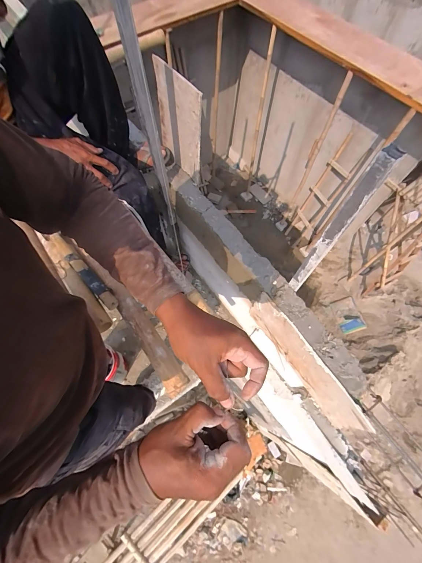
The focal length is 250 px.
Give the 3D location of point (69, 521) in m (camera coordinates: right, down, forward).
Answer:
(-0.136, 0.230, 0.244)

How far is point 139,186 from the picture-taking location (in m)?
0.821

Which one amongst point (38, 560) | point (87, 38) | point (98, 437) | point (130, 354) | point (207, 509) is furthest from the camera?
point (207, 509)

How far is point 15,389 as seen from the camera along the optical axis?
231 millimetres

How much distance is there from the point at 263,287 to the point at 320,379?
33.2cm

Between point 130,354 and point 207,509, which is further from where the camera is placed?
point 207,509

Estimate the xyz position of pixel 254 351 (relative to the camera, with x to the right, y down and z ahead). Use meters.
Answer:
(0.052, 0.083, 0.304)

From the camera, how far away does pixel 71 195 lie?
1.096 feet

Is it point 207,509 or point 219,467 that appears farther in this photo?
point 207,509

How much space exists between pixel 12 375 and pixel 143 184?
719mm

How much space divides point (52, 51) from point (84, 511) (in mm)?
911

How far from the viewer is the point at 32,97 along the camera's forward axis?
68.6 cm

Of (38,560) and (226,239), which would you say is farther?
(226,239)

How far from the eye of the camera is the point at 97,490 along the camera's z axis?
9.91 inches

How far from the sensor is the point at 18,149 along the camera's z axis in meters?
0.277

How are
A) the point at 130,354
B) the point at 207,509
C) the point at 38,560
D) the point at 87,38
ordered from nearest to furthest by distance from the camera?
the point at 38,560 → the point at 87,38 → the point at 130,354 → the point at 207,509

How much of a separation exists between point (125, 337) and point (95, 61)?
1.068m

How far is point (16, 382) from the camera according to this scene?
232 millimetres

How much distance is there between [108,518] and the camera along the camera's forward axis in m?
0.250

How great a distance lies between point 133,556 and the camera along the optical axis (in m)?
1.822

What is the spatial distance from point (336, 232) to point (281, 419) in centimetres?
167.1

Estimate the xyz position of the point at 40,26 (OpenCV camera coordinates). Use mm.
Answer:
(-397, -595, 594)

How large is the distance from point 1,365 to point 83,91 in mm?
794
